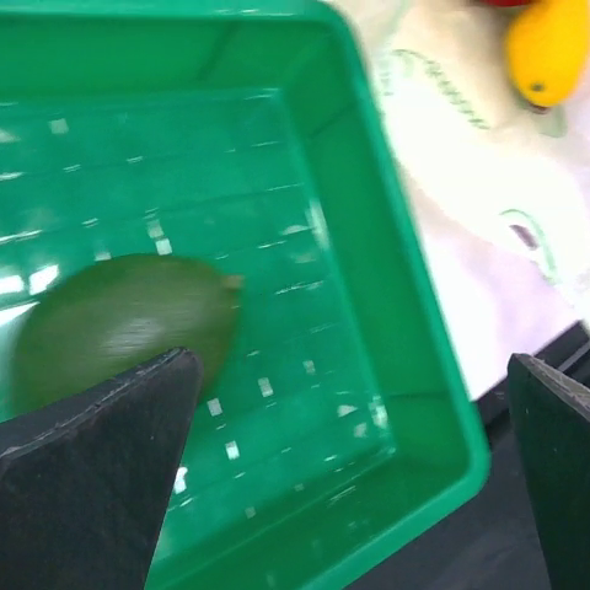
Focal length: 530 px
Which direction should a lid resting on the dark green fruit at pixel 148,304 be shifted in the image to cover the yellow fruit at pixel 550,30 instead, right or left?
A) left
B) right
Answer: B)
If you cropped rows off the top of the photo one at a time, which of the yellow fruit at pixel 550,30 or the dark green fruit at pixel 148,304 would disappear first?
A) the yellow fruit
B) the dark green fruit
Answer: A)
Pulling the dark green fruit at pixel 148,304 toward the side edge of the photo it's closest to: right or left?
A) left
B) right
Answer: A)
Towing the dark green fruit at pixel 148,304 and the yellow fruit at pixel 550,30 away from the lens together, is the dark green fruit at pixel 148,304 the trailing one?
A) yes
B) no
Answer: A)
